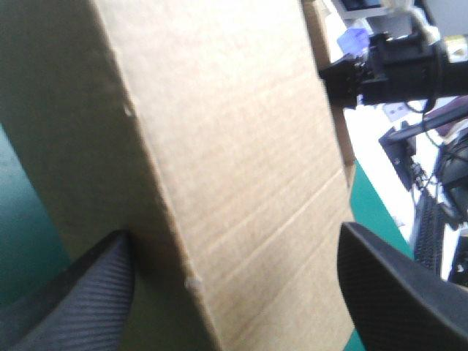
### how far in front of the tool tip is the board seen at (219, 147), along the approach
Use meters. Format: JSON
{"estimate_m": 0.022}

